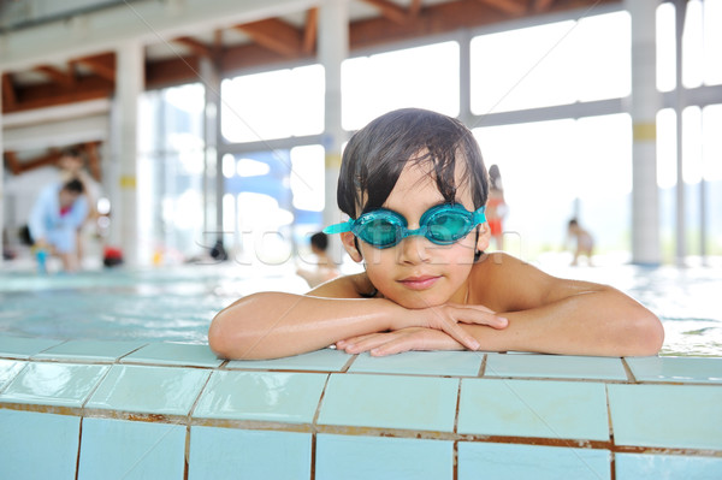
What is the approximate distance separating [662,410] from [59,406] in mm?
1162

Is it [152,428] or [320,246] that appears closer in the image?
[152,428]

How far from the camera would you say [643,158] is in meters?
8.88

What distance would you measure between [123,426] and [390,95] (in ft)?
17.2

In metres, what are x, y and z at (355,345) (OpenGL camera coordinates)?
(-0.01, -0.25, -1.19)

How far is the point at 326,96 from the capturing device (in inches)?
388

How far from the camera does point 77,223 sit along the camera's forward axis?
7.76m

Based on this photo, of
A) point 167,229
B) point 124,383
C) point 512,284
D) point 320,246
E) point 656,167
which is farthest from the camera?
point 167,229

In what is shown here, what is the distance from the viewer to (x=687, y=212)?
10.7 metres

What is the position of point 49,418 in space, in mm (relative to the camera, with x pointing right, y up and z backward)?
(-653, -374, -1077)

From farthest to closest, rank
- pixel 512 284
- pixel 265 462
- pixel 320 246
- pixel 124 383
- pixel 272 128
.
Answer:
1. pixel 272 128
2. pixel 320 246
3. pixel 512 284
4. pixel 124 383
5. pixel 265 462

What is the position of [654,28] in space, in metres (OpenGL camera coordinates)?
(5.02, 3.63, -8.80)

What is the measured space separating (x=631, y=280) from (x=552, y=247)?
907 centimetres

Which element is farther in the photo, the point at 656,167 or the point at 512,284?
the point at 656,167

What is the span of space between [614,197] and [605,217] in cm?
90

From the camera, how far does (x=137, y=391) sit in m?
1.08

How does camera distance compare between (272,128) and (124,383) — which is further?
(272,128)

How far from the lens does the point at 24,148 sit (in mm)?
19562

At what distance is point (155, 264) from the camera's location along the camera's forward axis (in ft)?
42.0

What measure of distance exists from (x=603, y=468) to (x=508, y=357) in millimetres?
323

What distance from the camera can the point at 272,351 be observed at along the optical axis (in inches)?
45.5

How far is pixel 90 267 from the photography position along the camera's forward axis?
10.6 meters

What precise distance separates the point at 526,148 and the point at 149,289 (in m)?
8.03
